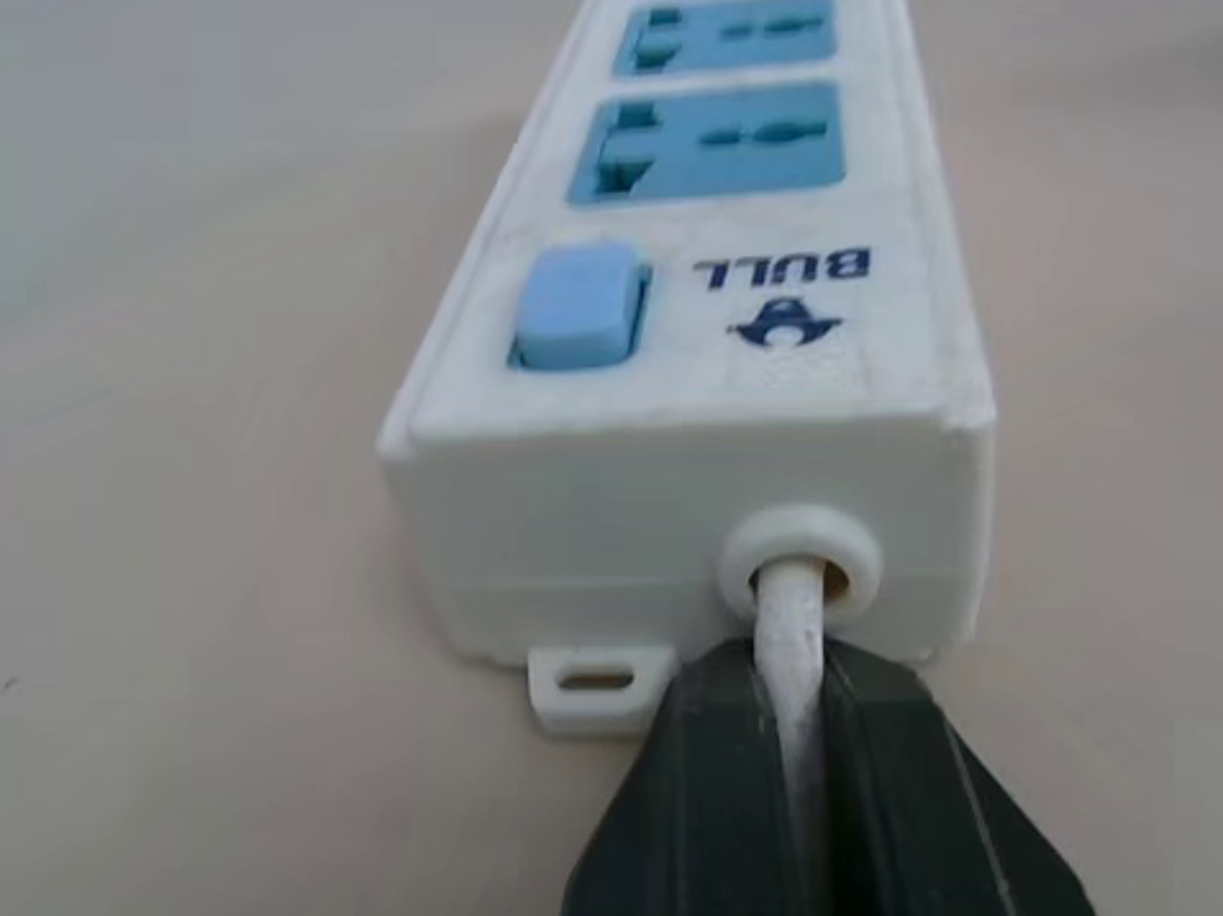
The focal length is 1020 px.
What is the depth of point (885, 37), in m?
0.14
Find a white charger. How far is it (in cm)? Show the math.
Location: (696, 373)
Edge pixels: (393, 404), (966, 277)
Span in pixels = √((966 - 393)² + (404 - 277)²) = 587 px
Real span ≈ 5.7 cm
Depth = focal length × real span / span in pixels = 1020 × 5.7 / 587 = 9.9 cm
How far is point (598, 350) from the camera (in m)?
0.09
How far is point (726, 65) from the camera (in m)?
0.14
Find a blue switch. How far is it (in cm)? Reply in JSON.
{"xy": [583, 296], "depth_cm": 9.6}
